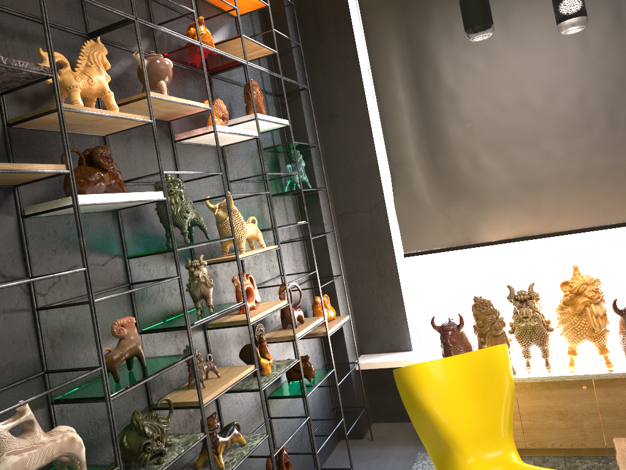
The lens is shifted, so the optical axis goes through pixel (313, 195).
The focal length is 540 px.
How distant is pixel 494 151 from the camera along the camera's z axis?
400 centimetres

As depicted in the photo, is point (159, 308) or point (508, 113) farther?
point (508, 113)

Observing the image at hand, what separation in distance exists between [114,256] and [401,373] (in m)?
1.60

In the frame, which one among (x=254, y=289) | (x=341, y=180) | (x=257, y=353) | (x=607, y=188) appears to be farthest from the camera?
(x=341, y=180)

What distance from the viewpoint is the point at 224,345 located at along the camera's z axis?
117 inches

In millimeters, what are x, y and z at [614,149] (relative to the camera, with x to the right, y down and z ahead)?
(2075, -317, 3719)

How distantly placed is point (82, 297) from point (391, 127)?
9.22 feet

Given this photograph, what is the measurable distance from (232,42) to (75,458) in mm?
2455

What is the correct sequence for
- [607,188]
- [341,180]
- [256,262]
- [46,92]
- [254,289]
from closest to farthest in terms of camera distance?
[46,92] < [254,289] < [256,262] < [607,188] < [341,180]

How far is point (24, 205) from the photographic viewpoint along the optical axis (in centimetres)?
197

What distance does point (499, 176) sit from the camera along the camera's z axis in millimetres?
3986

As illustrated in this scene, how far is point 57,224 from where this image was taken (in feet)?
6.87

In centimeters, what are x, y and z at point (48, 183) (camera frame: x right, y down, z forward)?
(-102, -5, 209)

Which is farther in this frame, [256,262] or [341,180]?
[341,180]

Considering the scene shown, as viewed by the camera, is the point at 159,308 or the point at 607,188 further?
the point at 607,188

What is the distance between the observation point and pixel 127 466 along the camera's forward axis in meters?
2.01

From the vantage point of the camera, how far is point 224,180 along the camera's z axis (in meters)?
2.78

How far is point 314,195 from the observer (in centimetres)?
423

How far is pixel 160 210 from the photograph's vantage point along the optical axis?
248 centimetres

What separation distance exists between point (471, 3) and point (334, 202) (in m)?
2.40

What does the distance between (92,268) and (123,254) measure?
19cm

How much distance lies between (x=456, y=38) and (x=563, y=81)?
0.82 m

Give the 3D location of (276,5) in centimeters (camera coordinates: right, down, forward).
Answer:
(-29, -151, 430)
